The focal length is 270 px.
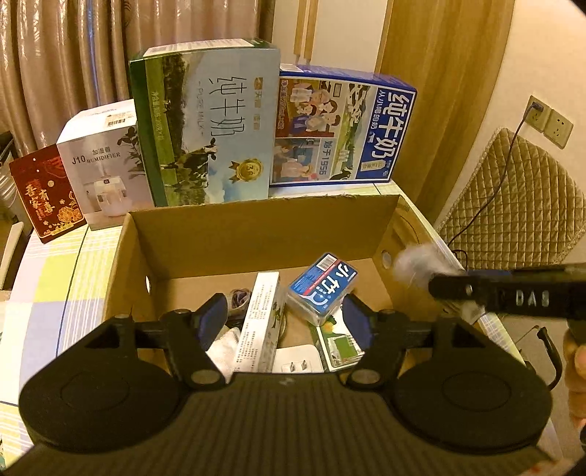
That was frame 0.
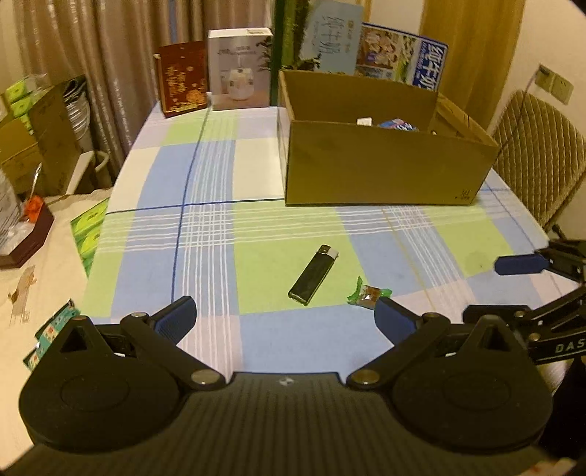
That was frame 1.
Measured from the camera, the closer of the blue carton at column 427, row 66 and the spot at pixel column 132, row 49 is the blue carton at column 427, row 66.
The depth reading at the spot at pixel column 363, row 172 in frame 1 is 33.7 cm.
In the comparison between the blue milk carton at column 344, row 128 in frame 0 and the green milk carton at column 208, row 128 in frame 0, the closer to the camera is the green milk carton.
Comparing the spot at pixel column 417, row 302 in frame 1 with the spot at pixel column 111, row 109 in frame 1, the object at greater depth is the spot at pixel column 111, row 109 in frame 1.
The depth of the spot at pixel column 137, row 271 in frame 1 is 28.7 cm.
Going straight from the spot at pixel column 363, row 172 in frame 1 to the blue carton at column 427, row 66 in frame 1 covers 51.7 cm.
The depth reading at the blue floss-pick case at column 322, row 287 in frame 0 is 29.7 cm.
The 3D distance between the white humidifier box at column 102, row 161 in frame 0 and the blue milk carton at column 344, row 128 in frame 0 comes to 40.1 cm.
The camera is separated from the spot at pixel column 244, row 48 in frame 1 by 46.5 cm.
